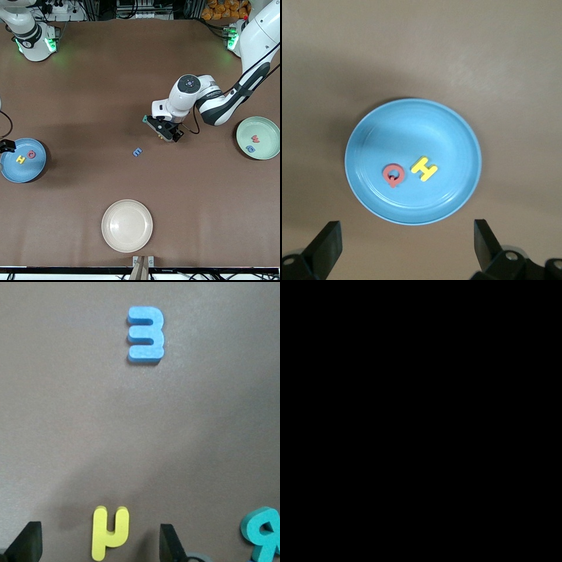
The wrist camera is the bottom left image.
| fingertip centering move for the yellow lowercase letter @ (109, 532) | Right 0.5 cm, up 0.3 cm. |
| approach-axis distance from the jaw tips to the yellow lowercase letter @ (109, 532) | 0.6 cm. |
